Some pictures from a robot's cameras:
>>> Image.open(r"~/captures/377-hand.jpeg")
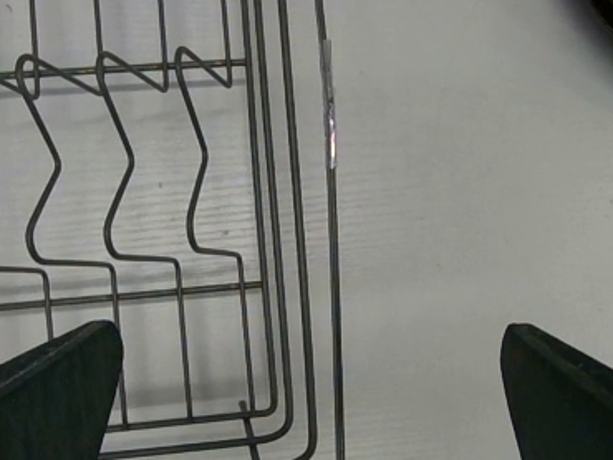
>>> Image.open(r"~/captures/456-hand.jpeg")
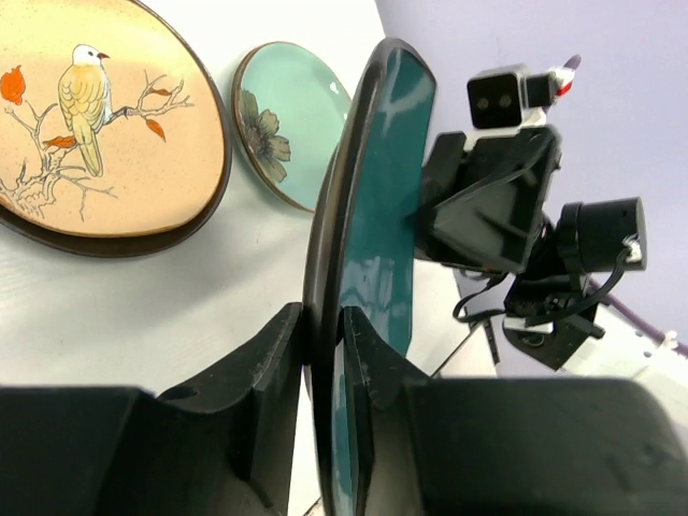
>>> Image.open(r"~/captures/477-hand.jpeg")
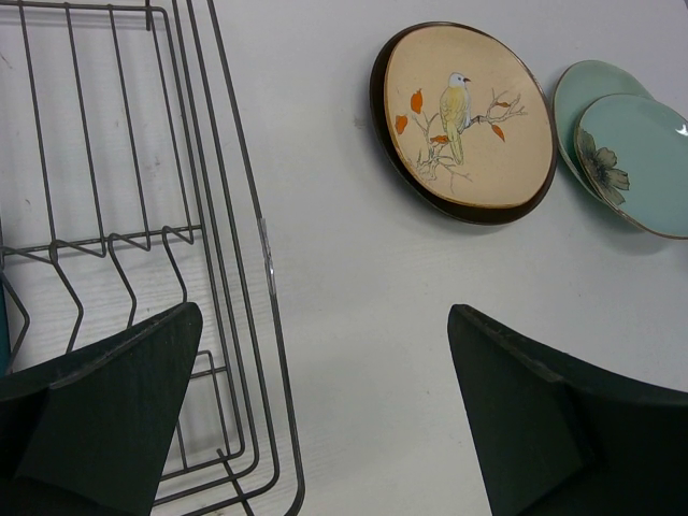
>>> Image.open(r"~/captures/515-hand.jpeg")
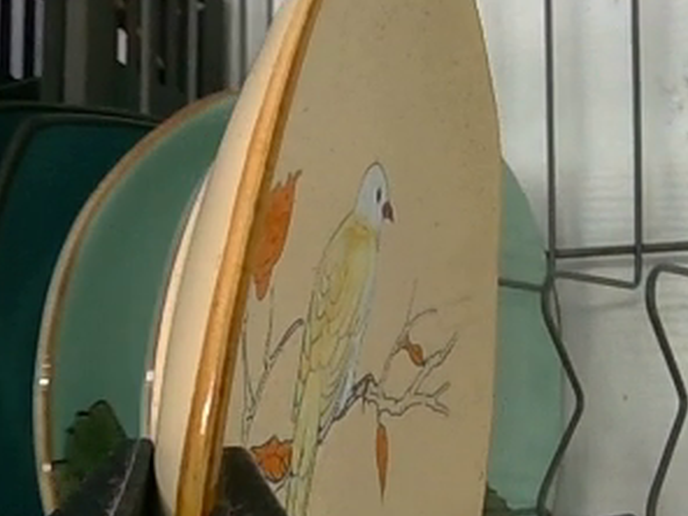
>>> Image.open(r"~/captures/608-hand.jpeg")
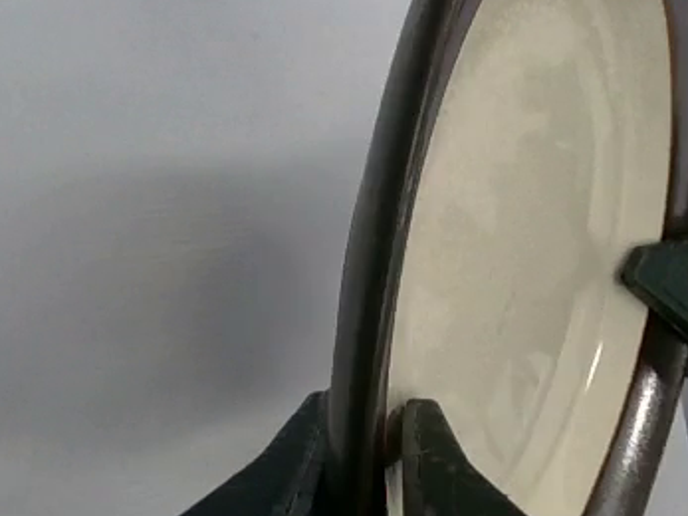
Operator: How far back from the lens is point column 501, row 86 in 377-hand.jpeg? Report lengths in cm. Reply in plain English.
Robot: The distance from the camera to point column 501, row 86 in 377-hand.jpeg is 35.1 cm.
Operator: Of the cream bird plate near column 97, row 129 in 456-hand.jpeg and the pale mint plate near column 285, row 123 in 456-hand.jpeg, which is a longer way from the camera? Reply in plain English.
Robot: Out of the cream bird plate near column 97, row 129 in 456-hand.jpeg and the pale mint plate near column 285, row 123 in 456-hand.jpeg, the one further from the camera is the pale mint plate.
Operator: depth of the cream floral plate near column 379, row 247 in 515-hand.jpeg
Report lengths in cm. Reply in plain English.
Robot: The range from the camera to the cream floral plate near column 379, row 247 in 515-hand.jpeg is 20.5 cm.
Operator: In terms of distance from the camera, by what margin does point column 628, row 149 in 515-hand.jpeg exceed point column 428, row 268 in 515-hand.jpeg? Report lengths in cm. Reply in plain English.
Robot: From the viewpoint, point column 628, row 149 in 515-hand.jpeg is farther than point column 428, row 268 in 515-hand.jpeg by approximately 14.0 cm.
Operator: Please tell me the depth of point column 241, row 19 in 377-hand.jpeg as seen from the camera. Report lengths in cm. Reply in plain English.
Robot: Looking through the camera, point column 241, row 19 in 377-hand.jpeg is about 34.4 cm away.
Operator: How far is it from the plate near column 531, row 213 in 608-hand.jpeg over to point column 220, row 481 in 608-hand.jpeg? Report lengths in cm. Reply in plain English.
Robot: As the crow flies, the plate near column 531, row 213 in 608-hand.jpeg to point column 220, row 481 in 608-hand.jpeg is 23.0 cm.
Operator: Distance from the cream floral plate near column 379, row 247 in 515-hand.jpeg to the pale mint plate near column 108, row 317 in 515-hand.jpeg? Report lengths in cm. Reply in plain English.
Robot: The direct distance between the pale mint plate near column 108, row 317 in 515-hand.jpeg and the cream floral plate near column 379, row 247 in 515-hand.jpeg works out to 8.2 cm.
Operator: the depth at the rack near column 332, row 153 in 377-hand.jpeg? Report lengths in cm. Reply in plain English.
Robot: The camera is separated from the rack near column 332, row 153 in 377-hand.jpeg by 33.8 cm.
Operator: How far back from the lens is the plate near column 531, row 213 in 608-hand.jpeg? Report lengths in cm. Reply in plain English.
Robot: The distance between the lens and the plate near column 531, row 213 in 608-hand.jpeg is 19.1 cm.
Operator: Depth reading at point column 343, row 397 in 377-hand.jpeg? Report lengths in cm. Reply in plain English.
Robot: From the lens, point column 343, row 397 in 377-hand.jpeg is about 33.0 cm away.
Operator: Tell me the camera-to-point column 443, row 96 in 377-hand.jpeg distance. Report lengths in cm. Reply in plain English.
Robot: Point column 443, row 96 in 377-hand.jpeg appears at a camera distance of 34.8 cm.
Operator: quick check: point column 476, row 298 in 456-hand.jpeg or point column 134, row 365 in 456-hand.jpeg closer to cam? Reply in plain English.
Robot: When point column 476, row 298 in 456-hand.jpeg and point column 134, row 365 in 456-hand.jpeg are compared by distance to the camera, the closer is point column 134, row 365 in 456-hand.jpeg.
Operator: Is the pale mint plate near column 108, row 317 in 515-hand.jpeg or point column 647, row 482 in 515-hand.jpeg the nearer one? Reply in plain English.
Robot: Between point column 647, row 482 in 515-hand.jpeg and the pale mint plate near column 108, row 317 in 515-hand.jpeg, the nearer to the camera turns out to be the pale mint plate near column 108, row 317 in 515-hand.jpeg.
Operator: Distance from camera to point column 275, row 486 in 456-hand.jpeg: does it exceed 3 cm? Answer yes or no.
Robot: Yes
